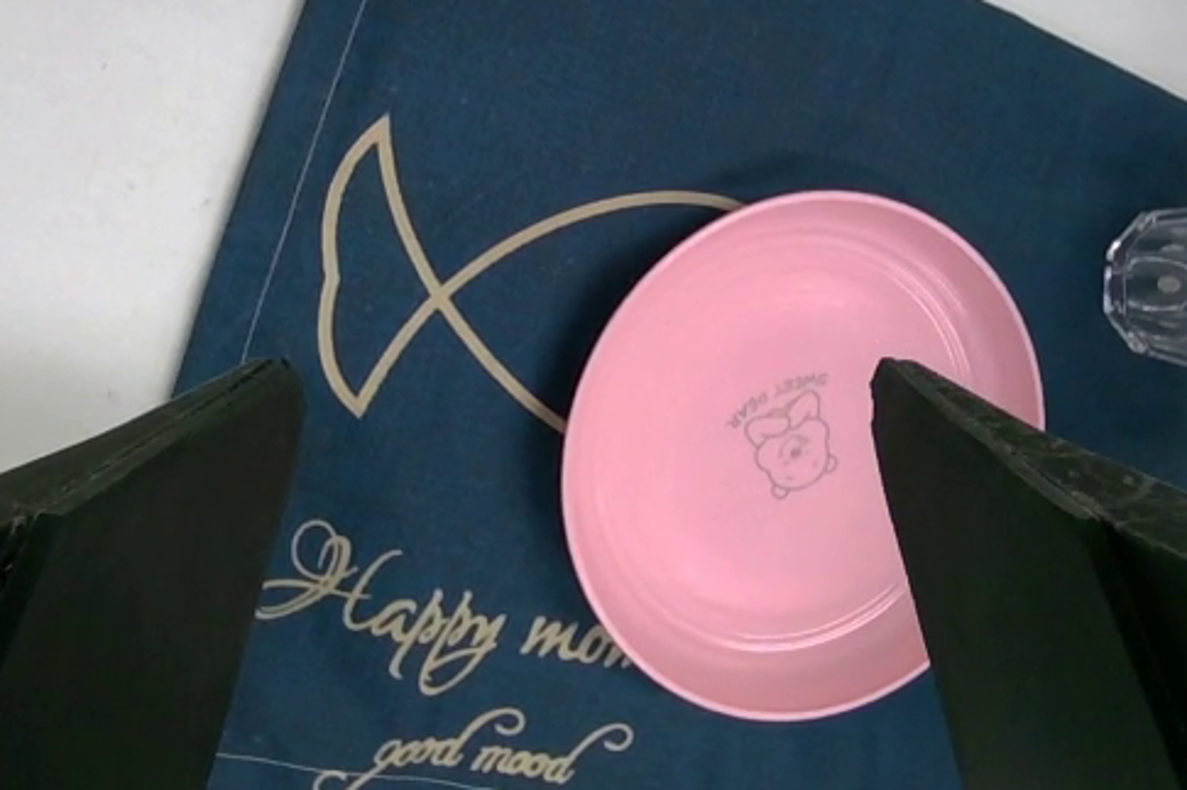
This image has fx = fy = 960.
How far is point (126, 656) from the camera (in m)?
0.098
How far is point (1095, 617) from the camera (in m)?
0.081
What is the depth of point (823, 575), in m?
0.382
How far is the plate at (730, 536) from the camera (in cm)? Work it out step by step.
Physical size ≈ 19.6 cm
Edges: (674, 689), (903, 205)
Apparent size = √((903 - 674)² + (689 - 205)²) = 535 px
Depth = focal length · physical size / apparent size = 960 · 19.6 / 535 = 35.2 cm
